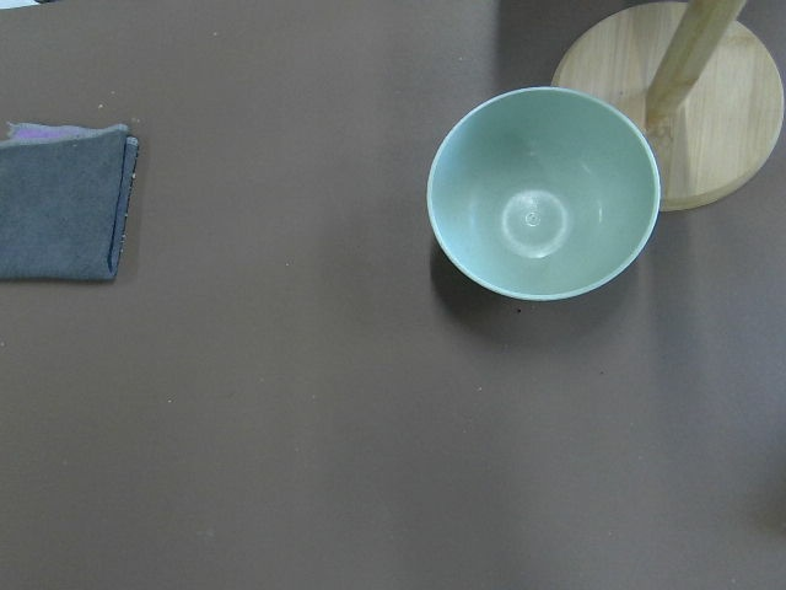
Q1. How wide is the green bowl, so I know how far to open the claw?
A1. 134 millimetres, roughly.

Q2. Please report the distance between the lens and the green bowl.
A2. 385 millimetres.

